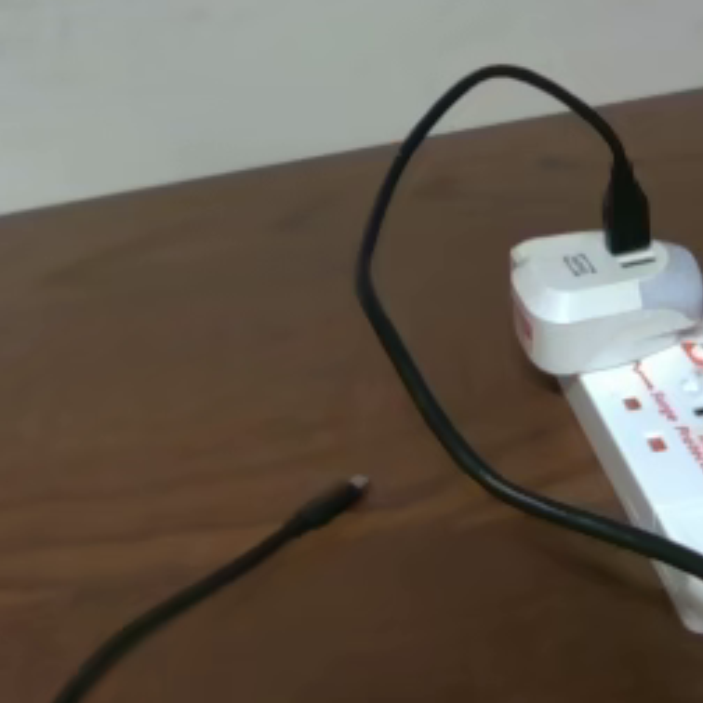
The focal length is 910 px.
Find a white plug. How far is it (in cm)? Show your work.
Position in the image: (603, 308)
Endpoints: (517, 313), (701, 282)
Span in pixels = √((701 − 517)² + (313 − 282)²) = 187 px
True span ≈ 6.9 cm
Depth = focal length × true span / span in pixels = 910 × 6.9 / 187 = 33.6 cm
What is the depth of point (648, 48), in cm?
60.2
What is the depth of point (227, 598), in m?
0.311
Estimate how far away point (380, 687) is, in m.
0.272
